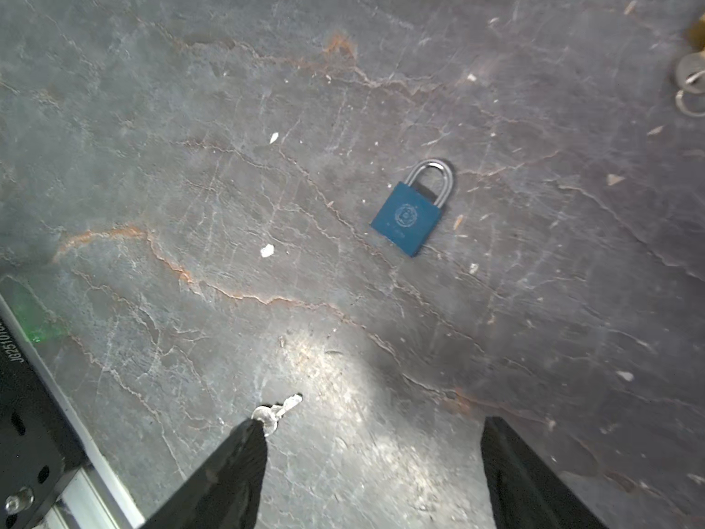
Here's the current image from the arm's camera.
**Question:** To shift a digital zoom from framing the blue padlock at (407, 215) to framing the loose silver key at (276, 411), which horizontal direction must the view pan in the image, left or right?
**Answer:** Left.

**Question:** If a spotlight sweeping sideways lit the loose silver key at (276, 411) first and then the blue padlock at (407, 215), which way was it moving, right or left?
**Answer:** Right.

**Question:** Taking the top-left corner as the origin, which would have the minimum y pixel coordinate, the blue padlock at (407, 215) or the loose silver key at (276, 411)?
**Answer:** The blue padlock.

